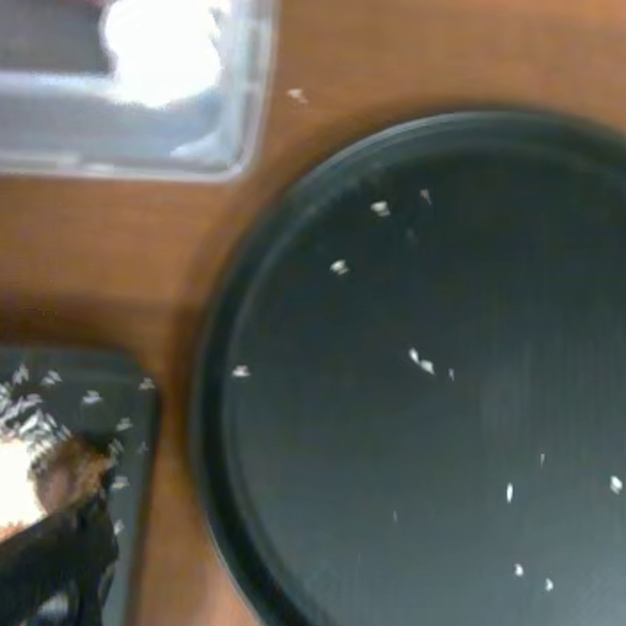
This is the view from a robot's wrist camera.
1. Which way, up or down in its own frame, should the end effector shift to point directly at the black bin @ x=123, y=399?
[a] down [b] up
a
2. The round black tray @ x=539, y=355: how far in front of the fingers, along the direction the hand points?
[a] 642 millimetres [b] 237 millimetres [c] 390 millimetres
b
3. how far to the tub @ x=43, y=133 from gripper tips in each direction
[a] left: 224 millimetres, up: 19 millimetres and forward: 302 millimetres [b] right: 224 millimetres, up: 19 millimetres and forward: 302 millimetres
a
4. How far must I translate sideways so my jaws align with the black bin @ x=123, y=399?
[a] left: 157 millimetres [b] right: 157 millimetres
a
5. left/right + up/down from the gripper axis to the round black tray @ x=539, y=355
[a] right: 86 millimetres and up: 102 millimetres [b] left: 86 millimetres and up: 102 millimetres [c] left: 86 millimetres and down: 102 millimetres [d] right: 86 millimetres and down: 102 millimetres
d
